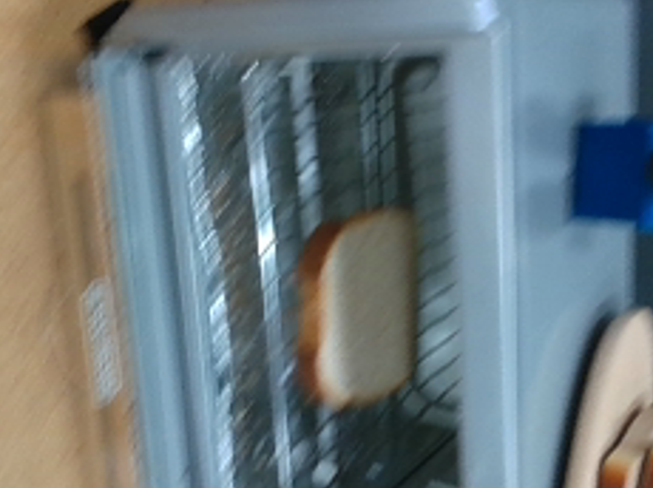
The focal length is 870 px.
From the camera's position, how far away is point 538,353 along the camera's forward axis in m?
0.404

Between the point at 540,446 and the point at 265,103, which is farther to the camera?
the point at 265,103

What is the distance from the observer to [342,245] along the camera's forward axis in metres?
0.440

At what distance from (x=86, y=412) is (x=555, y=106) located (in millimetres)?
305

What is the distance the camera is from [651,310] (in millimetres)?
670

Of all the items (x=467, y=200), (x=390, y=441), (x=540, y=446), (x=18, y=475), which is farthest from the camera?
(x=390, y=441)

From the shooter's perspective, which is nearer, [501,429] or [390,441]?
[501,429]

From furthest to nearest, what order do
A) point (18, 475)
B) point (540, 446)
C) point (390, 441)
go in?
1. point (390, 441)
2. point (18, 475)
3. point (540, 446)

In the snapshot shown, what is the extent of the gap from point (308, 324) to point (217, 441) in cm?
8.8

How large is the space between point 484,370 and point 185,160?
6.91 inches

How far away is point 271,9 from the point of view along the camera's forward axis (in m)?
0.373

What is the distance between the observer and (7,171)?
0.443 meters

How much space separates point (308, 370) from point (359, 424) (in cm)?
16.6

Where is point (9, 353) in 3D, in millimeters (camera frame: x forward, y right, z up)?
(455, -166, -57)

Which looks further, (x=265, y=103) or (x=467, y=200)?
(x=265, y=103)

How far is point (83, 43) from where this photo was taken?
1.567 feet

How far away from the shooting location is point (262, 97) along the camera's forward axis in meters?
0.492

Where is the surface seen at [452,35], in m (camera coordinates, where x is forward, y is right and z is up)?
(0.351, 0.051, 0.084)

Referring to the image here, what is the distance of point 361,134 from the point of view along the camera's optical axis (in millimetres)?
580

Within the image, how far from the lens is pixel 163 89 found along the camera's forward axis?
16.47 inches

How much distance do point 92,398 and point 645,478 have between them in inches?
11.56

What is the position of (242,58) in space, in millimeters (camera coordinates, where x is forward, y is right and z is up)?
(396, -38, 85)

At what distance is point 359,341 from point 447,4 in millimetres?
189
